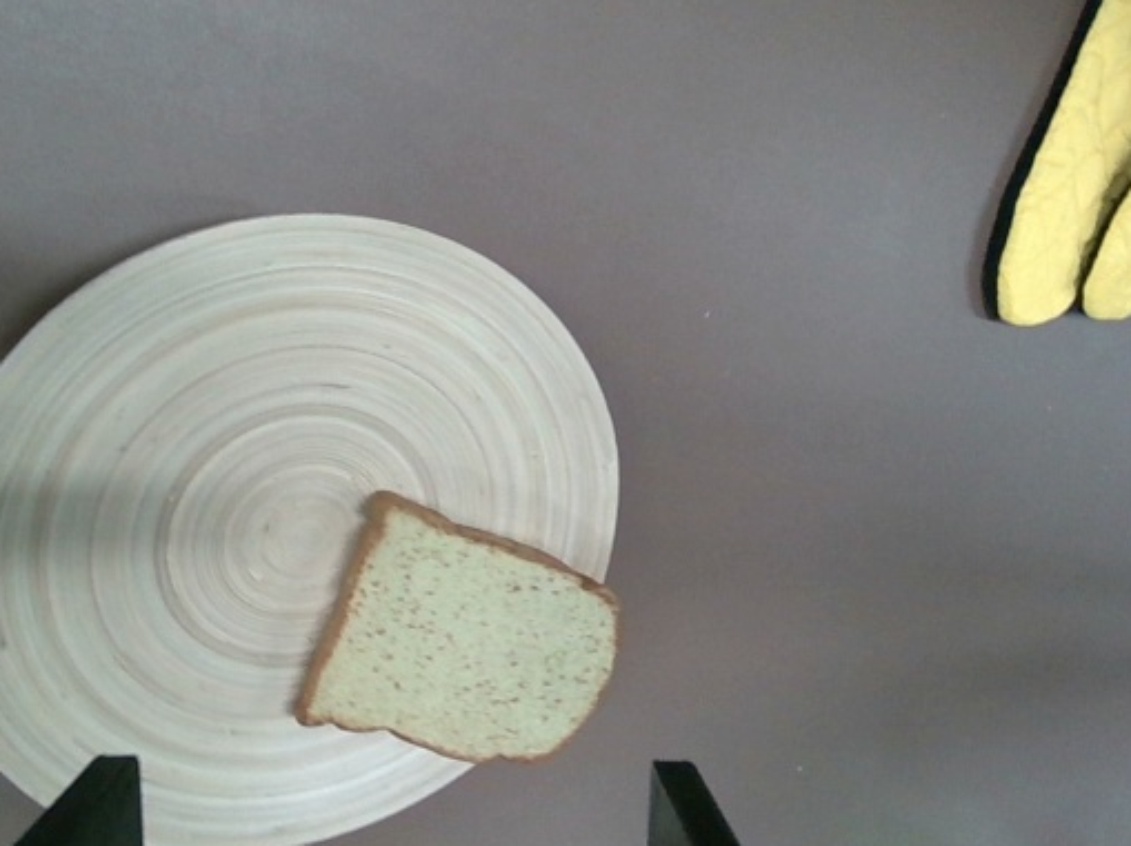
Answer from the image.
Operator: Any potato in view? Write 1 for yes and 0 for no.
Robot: 0
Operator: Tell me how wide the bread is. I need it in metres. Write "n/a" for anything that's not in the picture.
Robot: 0.141 meters
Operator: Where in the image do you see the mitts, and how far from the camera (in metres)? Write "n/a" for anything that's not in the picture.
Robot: column 1083, row 154, 0.520 meters
